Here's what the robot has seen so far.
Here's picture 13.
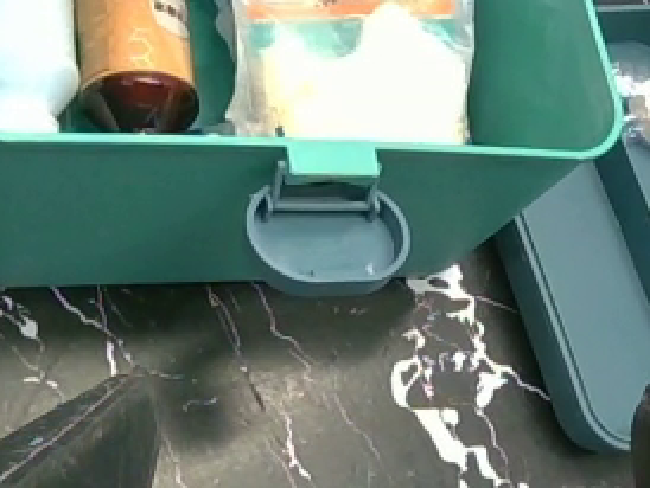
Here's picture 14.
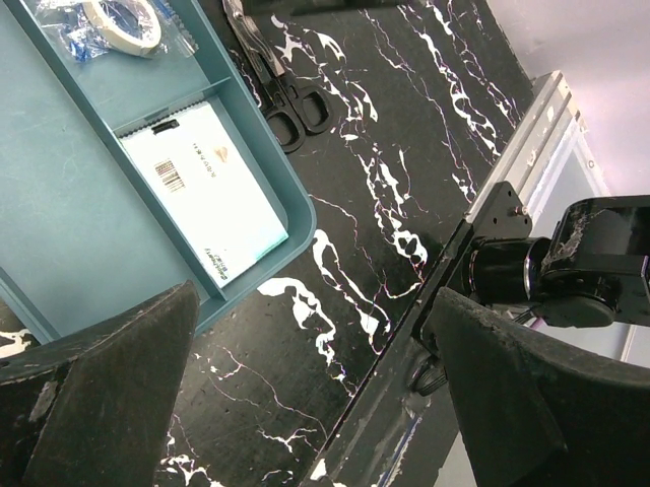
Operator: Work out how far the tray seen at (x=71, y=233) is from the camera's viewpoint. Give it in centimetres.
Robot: 20 cm.
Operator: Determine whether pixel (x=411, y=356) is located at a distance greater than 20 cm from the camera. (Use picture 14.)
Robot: Yes.
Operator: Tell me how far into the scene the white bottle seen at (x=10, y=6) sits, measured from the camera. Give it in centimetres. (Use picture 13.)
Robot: 34 cm.
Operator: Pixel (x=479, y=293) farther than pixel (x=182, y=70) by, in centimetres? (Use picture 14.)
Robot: 12 cm.
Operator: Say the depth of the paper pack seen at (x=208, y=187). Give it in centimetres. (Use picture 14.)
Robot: 23 cm.
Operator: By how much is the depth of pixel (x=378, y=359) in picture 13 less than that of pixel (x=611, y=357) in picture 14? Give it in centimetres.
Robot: 15 cm.
